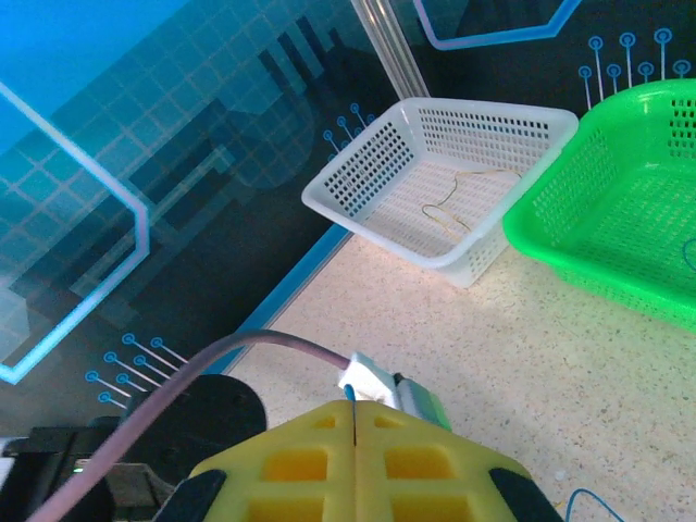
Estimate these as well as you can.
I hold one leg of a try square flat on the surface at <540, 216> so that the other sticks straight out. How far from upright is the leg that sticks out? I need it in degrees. 80°
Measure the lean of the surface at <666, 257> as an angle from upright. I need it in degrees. 89°
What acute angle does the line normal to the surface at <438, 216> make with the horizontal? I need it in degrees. 89°
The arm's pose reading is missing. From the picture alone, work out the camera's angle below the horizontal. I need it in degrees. 37°
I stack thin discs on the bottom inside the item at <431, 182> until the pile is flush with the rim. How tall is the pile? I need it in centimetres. 10cm
